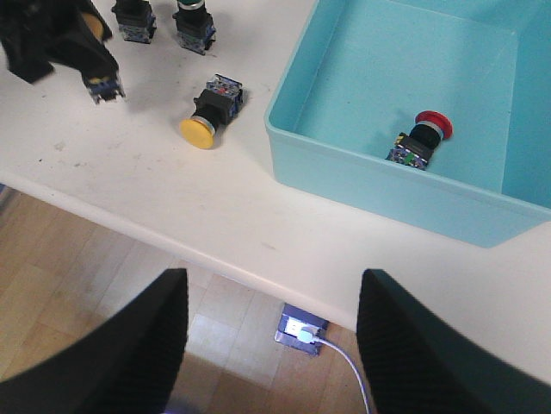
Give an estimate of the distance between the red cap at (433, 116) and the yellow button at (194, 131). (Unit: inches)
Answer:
approximately 9.4 in
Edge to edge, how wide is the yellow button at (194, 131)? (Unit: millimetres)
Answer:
approximately 37 mm
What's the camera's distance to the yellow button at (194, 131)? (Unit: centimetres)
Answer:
approximately 42.5 cm
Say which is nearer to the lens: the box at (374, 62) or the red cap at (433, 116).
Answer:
the red cap
